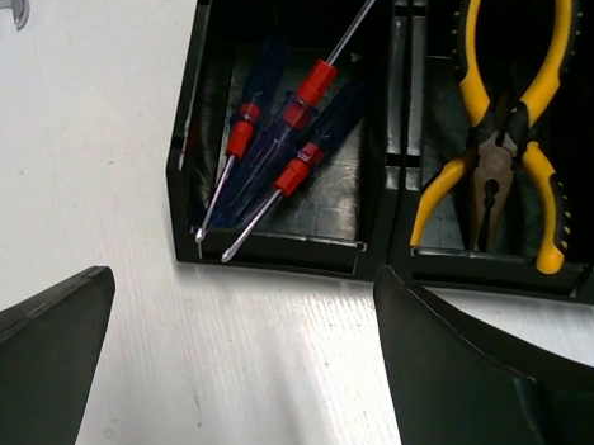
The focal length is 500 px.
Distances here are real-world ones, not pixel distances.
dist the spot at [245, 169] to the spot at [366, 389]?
around 15 centimetres
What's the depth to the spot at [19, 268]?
around 32 centimetres
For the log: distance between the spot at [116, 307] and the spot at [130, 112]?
around 14 centimetres
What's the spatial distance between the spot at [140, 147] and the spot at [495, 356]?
around 31 centimetres
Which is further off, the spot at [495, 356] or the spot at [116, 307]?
the spot at [116, 307]
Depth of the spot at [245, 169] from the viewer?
around 30 centimetres
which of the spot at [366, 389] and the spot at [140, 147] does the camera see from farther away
the spot at [140, 147]
